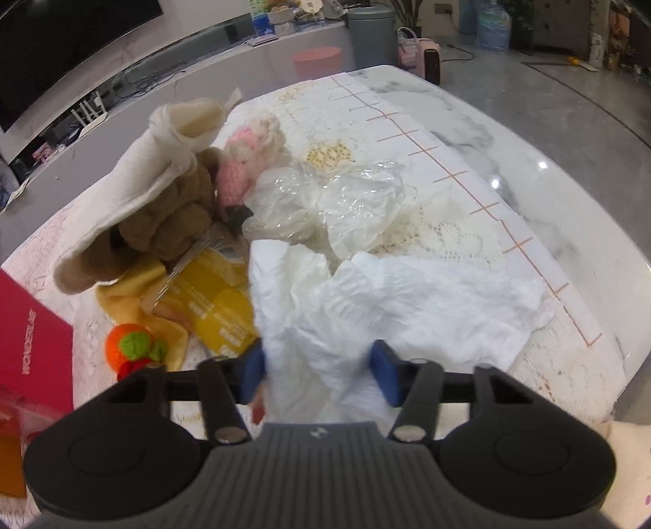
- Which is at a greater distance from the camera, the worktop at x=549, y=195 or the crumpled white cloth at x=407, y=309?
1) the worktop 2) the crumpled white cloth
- 1
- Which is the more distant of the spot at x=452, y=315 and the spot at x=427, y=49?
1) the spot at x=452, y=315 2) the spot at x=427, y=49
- 2
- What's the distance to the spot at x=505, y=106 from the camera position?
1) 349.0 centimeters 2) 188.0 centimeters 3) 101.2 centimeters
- 3
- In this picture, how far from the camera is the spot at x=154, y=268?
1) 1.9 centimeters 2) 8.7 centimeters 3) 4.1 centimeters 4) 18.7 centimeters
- 4
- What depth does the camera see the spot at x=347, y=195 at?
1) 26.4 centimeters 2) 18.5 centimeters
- 2
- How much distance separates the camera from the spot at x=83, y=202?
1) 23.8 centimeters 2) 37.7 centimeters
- 2
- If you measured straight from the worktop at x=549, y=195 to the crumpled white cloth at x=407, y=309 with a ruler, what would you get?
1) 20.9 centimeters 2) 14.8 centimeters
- 1
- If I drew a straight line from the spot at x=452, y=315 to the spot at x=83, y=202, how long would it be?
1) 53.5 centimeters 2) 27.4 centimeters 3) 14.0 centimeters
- 1
